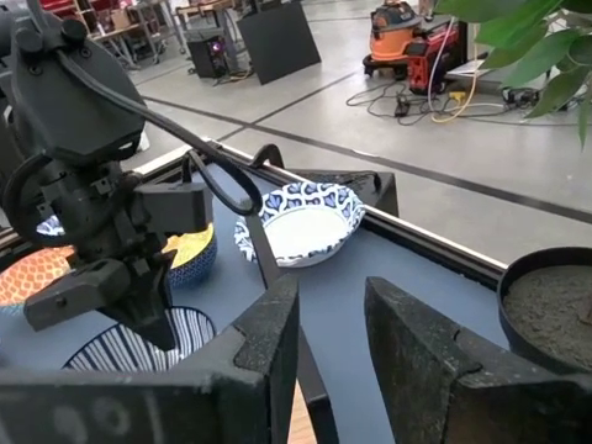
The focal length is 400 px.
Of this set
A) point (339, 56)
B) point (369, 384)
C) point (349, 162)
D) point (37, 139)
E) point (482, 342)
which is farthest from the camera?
point (339, 56)

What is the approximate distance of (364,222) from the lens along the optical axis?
1.882 ft

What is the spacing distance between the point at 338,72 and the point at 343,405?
14.758 ft

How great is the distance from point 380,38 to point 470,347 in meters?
4.091

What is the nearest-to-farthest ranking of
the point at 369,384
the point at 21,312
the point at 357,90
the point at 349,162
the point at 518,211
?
1. the point at 369,384
2. the point at 21,312
3. the point at 518,211
4. the point at 349,162
5. the point at 357,90

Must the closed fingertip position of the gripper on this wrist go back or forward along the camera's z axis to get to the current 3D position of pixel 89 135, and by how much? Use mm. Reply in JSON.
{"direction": "forward", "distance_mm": 134}

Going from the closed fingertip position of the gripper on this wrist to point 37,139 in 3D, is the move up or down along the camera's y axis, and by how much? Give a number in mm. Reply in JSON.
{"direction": "up", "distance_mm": 70}

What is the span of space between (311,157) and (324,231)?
7.809 feet

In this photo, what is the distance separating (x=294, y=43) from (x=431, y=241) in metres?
4.804

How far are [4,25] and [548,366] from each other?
1.402 ft

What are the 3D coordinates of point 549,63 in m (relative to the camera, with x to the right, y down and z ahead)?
(0.111, -0.069, 0.174)

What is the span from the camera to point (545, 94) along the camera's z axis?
193 millimetres

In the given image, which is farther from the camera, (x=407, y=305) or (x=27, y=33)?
(x=27, y=33)

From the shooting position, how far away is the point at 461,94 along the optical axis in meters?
3.107

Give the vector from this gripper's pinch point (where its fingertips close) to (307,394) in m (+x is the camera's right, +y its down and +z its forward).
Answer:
(-0.005, 0.059, 0.073)

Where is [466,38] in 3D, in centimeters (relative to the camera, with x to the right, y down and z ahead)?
(138.7, -148.8, 324.1)

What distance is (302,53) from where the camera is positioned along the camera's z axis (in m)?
4.868

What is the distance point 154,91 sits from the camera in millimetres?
5525

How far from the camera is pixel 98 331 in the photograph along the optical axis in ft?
1.676

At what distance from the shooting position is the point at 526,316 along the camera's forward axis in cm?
29.8

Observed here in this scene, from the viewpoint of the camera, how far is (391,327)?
0.080 m

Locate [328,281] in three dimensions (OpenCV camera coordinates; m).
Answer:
(0.041, 0.074, 0.501)

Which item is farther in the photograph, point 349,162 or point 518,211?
point 349,162

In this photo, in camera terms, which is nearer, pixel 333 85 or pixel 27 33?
pixel 27 33

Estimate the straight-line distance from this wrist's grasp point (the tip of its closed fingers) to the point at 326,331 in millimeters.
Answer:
346

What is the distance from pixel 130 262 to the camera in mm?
299

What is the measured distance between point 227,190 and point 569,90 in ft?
2.051
